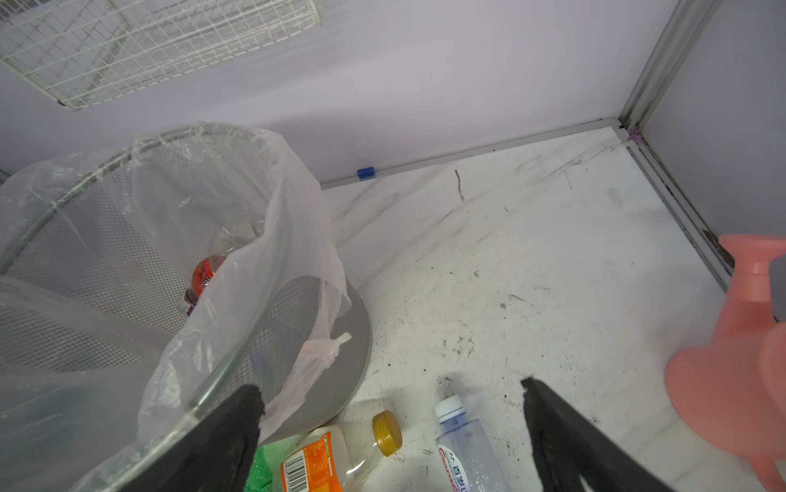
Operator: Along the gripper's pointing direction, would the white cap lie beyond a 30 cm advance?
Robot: No
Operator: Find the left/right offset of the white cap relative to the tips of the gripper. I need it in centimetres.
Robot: right by 7.1
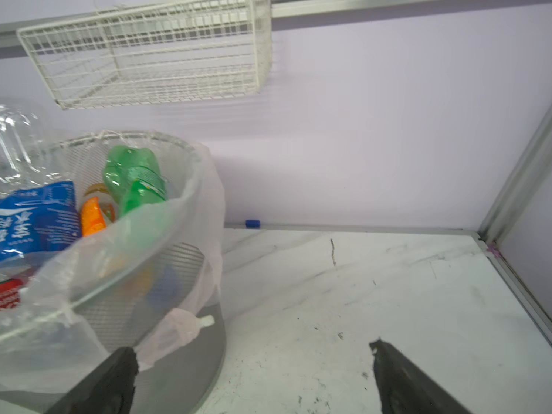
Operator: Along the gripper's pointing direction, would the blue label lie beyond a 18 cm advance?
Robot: No
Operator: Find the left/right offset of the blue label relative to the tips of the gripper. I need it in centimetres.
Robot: left by 19.7
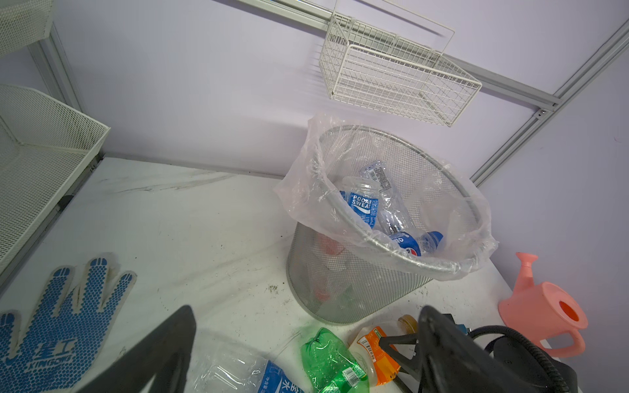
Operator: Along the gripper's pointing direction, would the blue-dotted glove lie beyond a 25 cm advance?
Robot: No
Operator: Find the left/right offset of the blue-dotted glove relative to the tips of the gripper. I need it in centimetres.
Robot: left by 34.9
